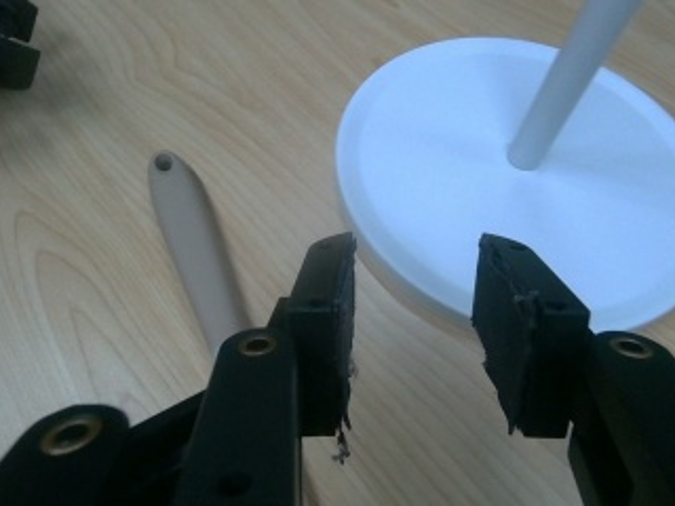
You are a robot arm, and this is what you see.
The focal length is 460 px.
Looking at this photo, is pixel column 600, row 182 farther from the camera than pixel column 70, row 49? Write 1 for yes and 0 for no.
0

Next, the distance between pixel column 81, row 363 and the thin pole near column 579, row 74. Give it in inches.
9.7

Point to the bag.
bag not found

